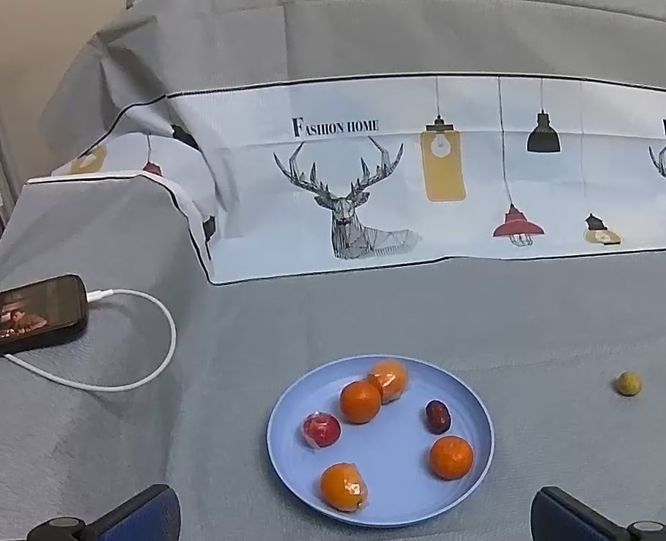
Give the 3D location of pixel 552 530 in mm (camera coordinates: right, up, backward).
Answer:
(53, -61, -111)

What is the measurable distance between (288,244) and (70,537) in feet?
2.222

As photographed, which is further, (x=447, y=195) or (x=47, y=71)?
(x=47, y=71)

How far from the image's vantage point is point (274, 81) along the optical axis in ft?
2.463

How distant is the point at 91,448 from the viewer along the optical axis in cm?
32.5

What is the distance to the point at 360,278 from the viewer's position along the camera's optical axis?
2.280 feet

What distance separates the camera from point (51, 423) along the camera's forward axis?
1.023 ft

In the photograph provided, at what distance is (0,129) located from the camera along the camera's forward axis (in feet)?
3.043

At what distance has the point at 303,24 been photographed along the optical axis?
0.735 meters

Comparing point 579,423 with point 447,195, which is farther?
point 447,195

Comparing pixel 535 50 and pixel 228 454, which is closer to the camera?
pixel 228 454

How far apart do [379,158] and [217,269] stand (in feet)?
0.929

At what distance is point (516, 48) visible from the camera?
0.744m

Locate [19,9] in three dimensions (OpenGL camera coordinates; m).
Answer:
(-0.600, 0.529, -0.828)

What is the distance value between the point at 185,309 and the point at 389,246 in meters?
0.297

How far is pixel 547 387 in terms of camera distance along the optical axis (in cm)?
50.8

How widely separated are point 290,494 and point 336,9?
650 millimetres
